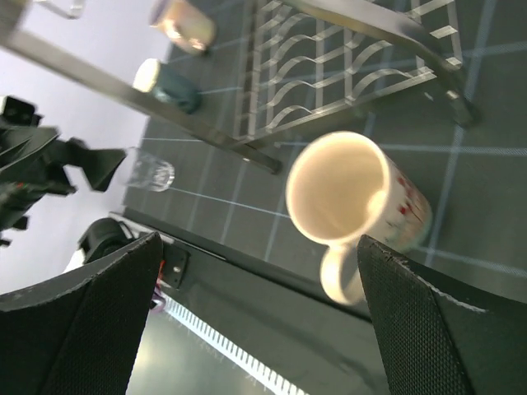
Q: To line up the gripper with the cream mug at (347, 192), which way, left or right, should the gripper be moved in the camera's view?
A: right
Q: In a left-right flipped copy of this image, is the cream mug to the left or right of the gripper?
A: left
